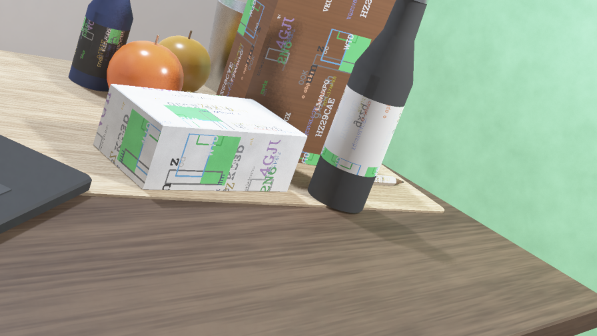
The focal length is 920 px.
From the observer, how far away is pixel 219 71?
1.144 meters

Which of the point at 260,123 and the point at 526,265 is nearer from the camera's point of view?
the point at 260,123

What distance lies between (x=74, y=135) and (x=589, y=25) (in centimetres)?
78.2

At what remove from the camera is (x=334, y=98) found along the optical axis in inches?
38.69

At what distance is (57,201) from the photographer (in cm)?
68.7

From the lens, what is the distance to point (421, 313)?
0.747 meters

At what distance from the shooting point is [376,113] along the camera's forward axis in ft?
2.859

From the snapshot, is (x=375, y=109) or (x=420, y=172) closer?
(x=375, y=109)

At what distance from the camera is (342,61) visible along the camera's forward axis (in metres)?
0.967

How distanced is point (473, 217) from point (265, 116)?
2.027 ft

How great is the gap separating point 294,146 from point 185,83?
23.4 cm

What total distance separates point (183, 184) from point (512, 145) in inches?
27.87

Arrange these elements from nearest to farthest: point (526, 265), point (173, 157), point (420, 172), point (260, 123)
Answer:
point (173, 157) → point (260, 123) → point (526, 265) → point (420, 172)

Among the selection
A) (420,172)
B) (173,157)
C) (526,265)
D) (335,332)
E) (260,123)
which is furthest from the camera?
(420,172)

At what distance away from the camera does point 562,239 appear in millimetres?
1324

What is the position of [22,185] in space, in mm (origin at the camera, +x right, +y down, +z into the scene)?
(-203, 13, 677)

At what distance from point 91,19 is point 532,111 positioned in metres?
0.685

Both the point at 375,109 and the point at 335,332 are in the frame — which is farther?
the point at 375,109

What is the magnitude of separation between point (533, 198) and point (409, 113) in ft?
0.836

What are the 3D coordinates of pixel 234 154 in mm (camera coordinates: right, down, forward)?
(-58, -12, 829)

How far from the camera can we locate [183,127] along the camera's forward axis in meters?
0.776

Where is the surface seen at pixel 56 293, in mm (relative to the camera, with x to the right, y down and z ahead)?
(-153, 79, 582)

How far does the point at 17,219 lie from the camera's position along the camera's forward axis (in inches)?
24.99
